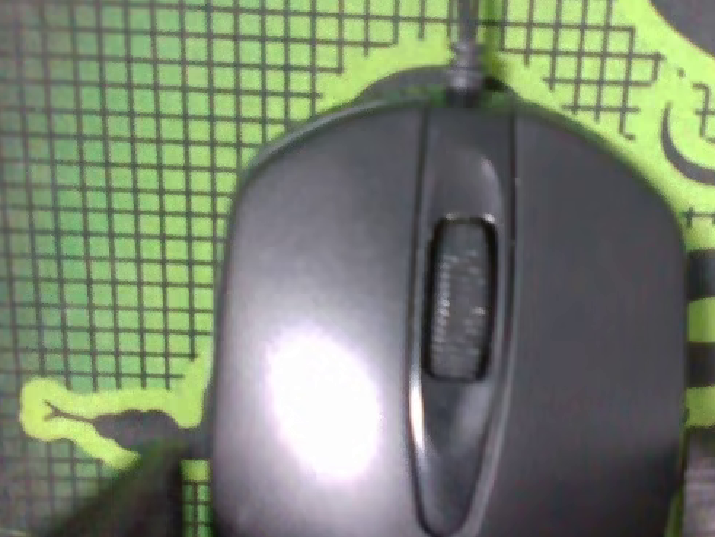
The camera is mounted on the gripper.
From the lens, the mouse at column 443, row 387 is about 0.101 meters away.
The surface at column 178, row 299 and the surface at column 564, row 146 differ in depth, and the closer of them is the surface at column 564, row 146.
Taking depth into account, the mouse at column 443, row 387 and the surface at column 178, row 299 are 0.051 meters apart.
In this image, the depth of the surface at column 242, row 44 is roughly 0.125 meters.
In camera coordinates, the surface at column 623, row 48 has a depth of 0.123 meters.
The surface at column 658, row 405 is at a depth of 0.105 meters.
Seen from the camera, the surface at column 536, row 40 lies at a depth of 0.123 meters.
